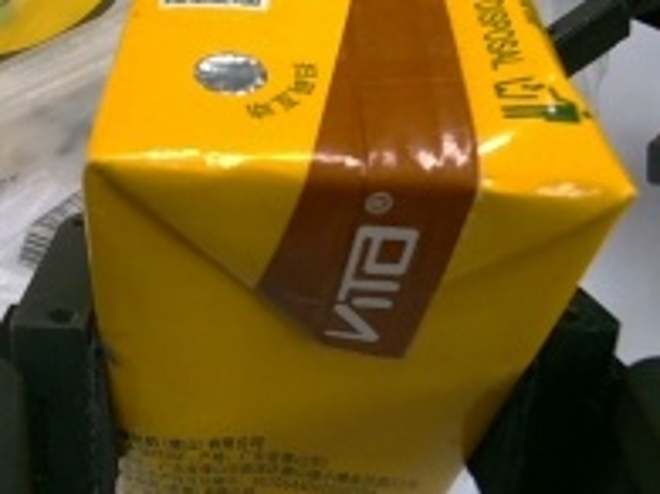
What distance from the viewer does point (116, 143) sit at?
58mm

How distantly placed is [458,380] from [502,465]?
0.045 feet

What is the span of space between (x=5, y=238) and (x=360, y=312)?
20.6cm

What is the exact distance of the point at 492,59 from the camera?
72mm

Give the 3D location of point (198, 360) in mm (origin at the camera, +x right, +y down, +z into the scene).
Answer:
(-14, 12, 74)

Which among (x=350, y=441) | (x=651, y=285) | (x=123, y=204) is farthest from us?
(x=651, y=285)

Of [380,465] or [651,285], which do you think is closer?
[380,465]

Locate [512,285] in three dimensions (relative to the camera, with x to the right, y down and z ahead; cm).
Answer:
(1.6, 0.3, 6.9)

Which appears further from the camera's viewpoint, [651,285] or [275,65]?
[651,285]

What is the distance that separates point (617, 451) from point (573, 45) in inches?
9.10

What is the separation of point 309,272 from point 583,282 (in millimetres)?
284

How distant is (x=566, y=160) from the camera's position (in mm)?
64

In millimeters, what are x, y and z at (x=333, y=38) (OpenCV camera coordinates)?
(0, -20, 72)

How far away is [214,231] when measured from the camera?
62 millimetres

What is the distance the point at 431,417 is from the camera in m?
0.083

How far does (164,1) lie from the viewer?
0.072m

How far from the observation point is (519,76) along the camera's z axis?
7.1 cm

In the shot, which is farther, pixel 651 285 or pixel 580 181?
pixel 651 285

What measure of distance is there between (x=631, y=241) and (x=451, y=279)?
309 mm

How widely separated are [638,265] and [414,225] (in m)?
0.309

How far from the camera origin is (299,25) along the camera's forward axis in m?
0.072

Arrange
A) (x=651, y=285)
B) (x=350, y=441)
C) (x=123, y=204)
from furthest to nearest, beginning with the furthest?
(x=651, y=285), (x=350, y=441), (x=123, y=204)

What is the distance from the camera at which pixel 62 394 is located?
2.91 inches
